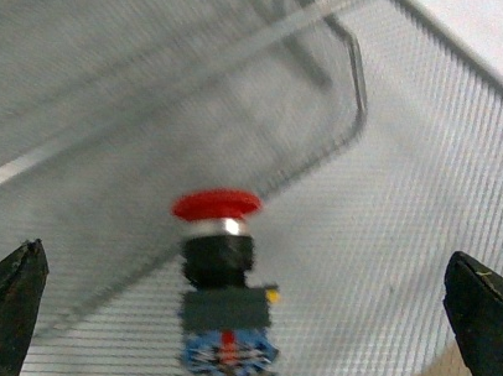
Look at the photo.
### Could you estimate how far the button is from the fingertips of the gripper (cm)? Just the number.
8.4

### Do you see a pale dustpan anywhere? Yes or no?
No

